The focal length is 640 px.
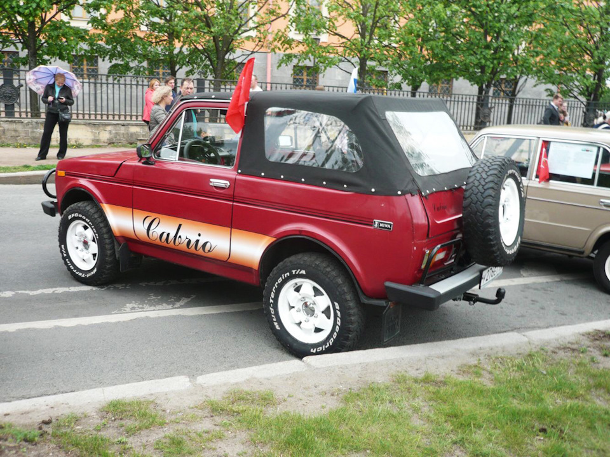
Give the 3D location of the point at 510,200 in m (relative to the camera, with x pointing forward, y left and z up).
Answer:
(4.98, -1.59, 0.21)

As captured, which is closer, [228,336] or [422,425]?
[422,425]

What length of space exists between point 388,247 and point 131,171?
8.85 ft

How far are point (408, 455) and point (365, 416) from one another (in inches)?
16.4

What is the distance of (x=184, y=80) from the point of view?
43.6 feet

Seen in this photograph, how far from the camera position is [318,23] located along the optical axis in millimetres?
21969

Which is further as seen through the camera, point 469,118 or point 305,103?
point 469,118

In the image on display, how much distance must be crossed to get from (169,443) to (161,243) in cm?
273

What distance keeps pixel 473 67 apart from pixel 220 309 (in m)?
19.3

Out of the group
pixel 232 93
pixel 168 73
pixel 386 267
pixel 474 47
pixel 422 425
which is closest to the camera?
pixel 422 425

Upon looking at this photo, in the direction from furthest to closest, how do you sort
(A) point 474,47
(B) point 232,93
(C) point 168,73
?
(C) point 168,73
(A) point 474,47
(B) point 232,93

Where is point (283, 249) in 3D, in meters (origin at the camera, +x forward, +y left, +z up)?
(5.09, 0.17, -0.17)

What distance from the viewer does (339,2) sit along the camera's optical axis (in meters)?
22.5

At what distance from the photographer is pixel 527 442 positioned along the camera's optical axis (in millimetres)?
3451

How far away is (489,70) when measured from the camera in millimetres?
22609

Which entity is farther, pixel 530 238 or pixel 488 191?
pixel 530 238

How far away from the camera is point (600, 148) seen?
7152 mm

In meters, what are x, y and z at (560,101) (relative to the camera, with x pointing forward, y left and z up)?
(16.22, -6.46, 3.20)

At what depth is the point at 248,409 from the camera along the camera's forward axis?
363 centimetres

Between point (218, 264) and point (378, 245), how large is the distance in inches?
62.9

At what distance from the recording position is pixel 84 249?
6.34 m

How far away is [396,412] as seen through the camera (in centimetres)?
370

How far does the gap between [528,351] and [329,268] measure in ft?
5.28
